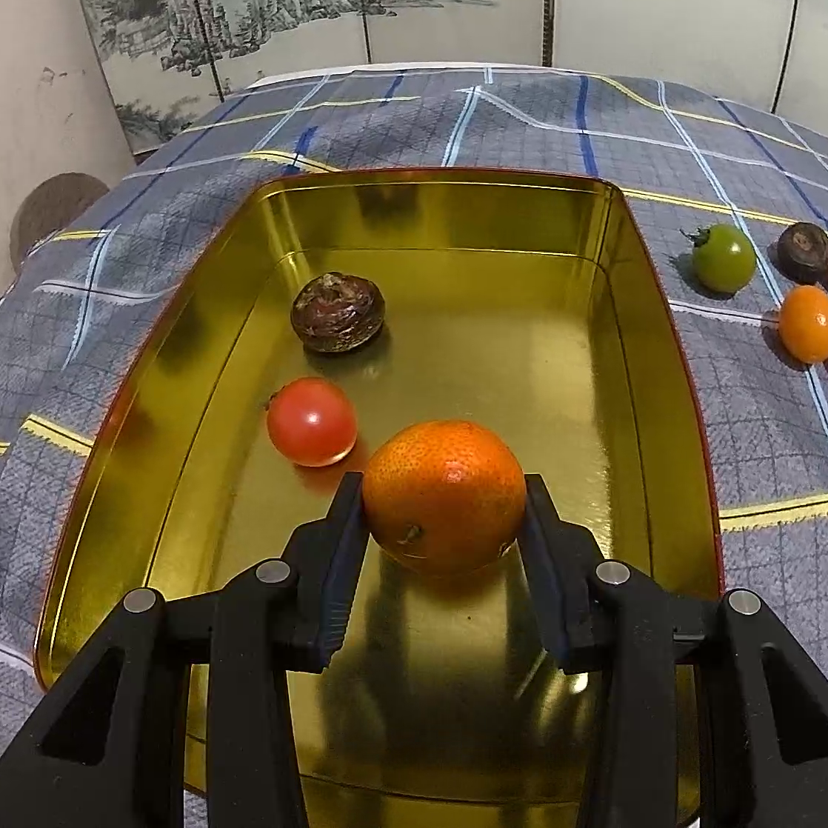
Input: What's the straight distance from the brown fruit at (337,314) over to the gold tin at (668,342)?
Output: approx. 124 mm
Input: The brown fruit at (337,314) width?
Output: approx. 39 mm
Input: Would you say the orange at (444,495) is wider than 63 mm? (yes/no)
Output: no
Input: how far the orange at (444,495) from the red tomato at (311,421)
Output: approx. 66 mm
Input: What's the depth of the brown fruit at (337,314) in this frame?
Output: approx. 180 mm
